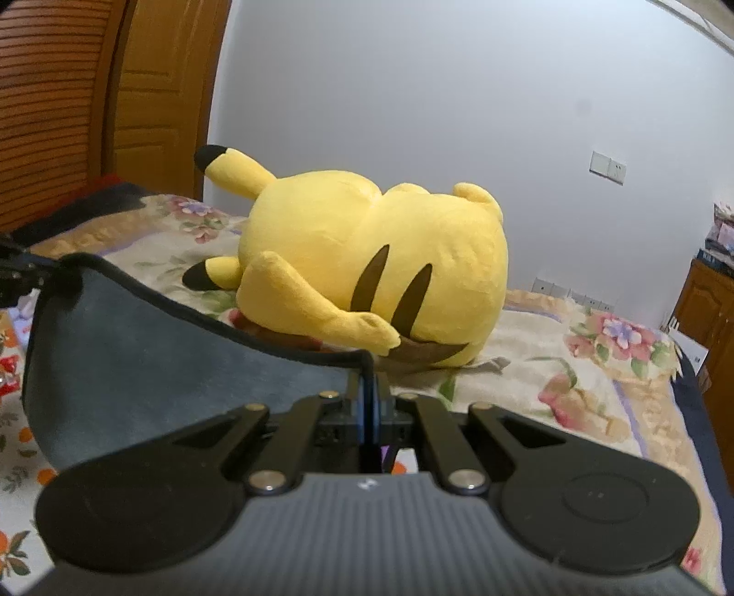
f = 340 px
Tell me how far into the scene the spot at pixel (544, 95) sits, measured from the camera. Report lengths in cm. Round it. 108 cm
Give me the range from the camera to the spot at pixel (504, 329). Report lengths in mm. 580 mm
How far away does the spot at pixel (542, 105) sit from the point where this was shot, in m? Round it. 1.11 m
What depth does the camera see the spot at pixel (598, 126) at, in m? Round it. 1.05 m
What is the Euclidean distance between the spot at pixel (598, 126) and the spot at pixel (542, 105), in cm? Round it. 27 cm
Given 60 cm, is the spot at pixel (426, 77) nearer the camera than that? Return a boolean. false
